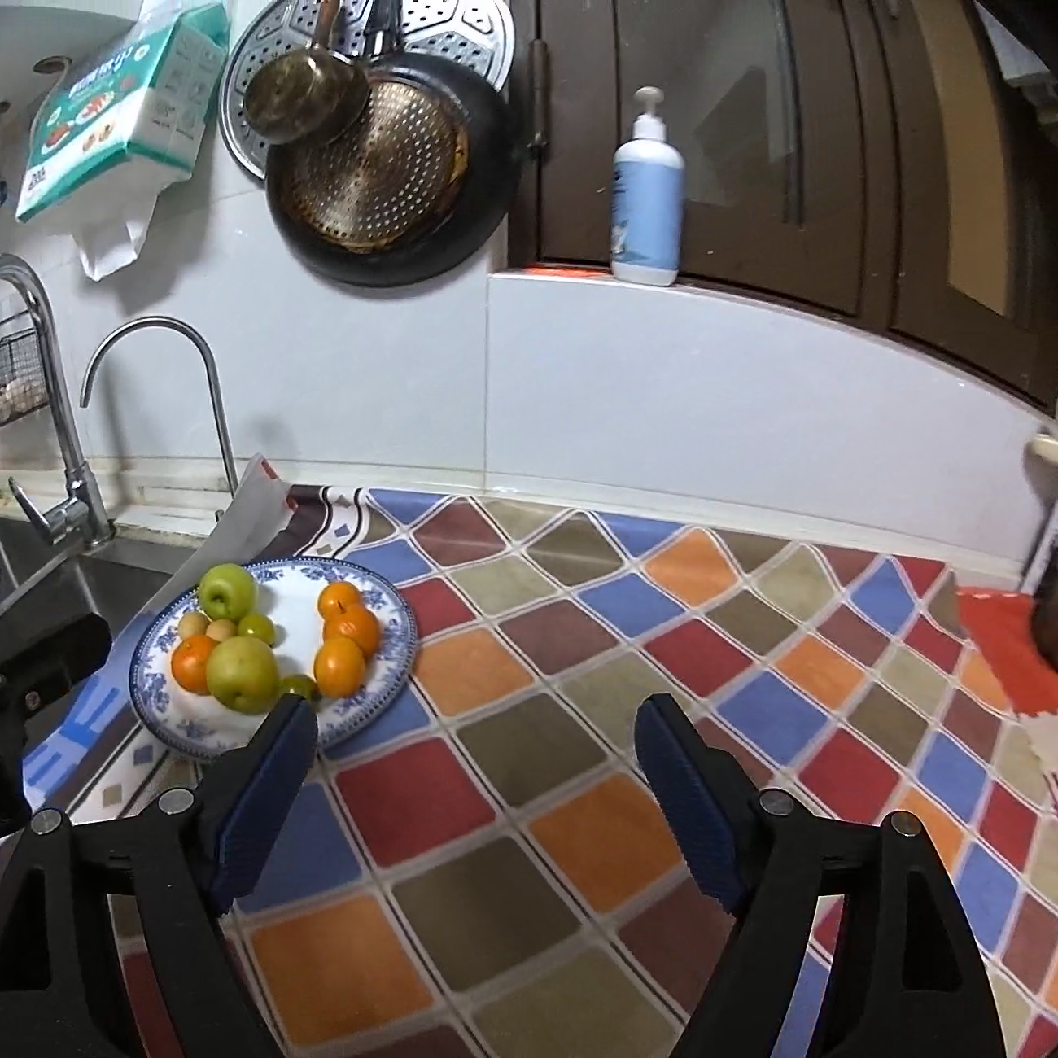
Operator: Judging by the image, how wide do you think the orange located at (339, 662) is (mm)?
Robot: 33mm
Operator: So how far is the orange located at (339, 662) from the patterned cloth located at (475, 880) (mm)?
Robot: 154mm
